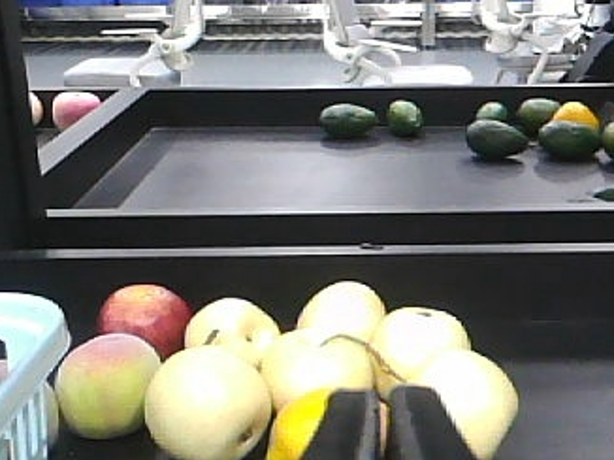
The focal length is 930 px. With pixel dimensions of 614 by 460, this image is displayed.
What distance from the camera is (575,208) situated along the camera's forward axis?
94.8 cm

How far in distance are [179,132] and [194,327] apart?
3.061ft

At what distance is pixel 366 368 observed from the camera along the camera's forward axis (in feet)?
2.23

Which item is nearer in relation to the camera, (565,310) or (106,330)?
(106,330)

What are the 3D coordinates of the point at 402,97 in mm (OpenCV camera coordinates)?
(168, -237, 1650)

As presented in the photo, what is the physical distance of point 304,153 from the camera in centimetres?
148.4

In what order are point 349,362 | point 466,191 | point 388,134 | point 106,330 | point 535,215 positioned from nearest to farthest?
point 349,362
point 106,330
point 535,215
point 466,191
point 388,134

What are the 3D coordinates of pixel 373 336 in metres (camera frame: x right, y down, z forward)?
(0.052, 0.083, 0.725)

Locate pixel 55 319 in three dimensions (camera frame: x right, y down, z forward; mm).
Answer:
(-139, 50, 531)

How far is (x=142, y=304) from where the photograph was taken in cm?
77.7

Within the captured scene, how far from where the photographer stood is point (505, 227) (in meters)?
0.95

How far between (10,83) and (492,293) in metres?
0.49

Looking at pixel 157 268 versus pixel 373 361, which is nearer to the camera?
pixel 373 361

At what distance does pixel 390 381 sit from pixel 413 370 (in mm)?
19

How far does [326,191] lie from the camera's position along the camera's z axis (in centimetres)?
127.1

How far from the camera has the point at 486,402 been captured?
610 millimetres

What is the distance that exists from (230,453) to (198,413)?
0.125 feet

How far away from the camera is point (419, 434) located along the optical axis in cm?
10.1

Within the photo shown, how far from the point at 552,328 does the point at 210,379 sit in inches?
14.10

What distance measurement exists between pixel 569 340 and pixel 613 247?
0.322 feet

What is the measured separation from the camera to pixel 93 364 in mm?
694

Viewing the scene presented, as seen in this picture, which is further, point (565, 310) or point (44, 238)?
point (44, 238)

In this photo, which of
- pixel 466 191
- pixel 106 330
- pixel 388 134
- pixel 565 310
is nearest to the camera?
pixel 106 330
